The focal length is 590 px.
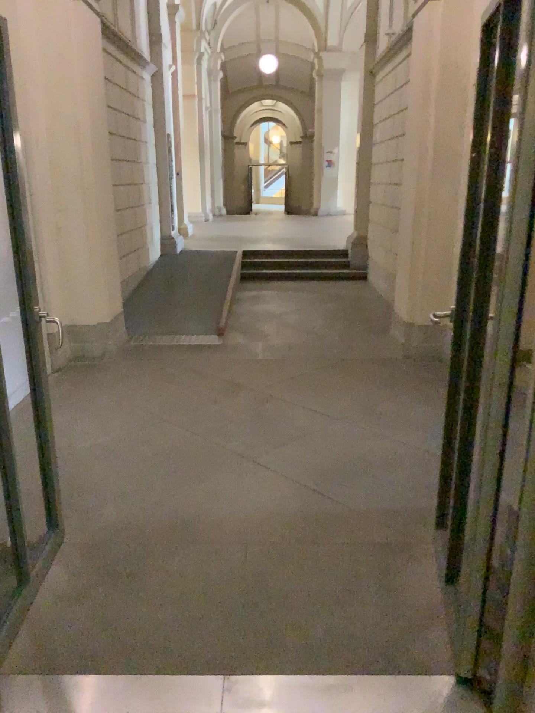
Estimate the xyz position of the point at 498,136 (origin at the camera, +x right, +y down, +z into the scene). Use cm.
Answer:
(72, -66, 183)

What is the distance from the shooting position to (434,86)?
498cm

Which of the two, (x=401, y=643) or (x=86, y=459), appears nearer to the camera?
(x=401, y=643)

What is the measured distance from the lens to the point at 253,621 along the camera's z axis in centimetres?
217

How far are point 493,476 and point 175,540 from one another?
4.94ft

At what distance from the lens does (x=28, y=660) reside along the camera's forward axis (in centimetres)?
199

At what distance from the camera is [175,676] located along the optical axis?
1.92 m

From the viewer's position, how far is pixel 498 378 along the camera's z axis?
1.64 metres

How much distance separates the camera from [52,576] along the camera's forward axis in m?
2.41

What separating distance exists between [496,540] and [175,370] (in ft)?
11.0

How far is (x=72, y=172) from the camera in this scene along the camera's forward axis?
4926 millimetres

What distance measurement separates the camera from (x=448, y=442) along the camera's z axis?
2.47 m

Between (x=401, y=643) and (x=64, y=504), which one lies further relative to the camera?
(x=64, y=504)

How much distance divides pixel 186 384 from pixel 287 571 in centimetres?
231

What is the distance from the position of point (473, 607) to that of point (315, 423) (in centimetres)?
207

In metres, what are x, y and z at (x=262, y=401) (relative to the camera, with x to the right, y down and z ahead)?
(-0.03, 0.38, 4.25)

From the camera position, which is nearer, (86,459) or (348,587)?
(348,587)

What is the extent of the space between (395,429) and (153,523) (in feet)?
5.67

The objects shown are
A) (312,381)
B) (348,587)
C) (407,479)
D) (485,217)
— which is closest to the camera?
(485,217)

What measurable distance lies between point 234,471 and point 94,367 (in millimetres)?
2064

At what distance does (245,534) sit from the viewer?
8.84ft

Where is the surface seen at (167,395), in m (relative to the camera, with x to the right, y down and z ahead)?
(-0.73, 0.34, 4.34)

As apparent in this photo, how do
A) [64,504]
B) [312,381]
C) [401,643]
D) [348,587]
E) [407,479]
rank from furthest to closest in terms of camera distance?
[312,381] > [407,479] > [64,504] > [348,587] > [401,643]
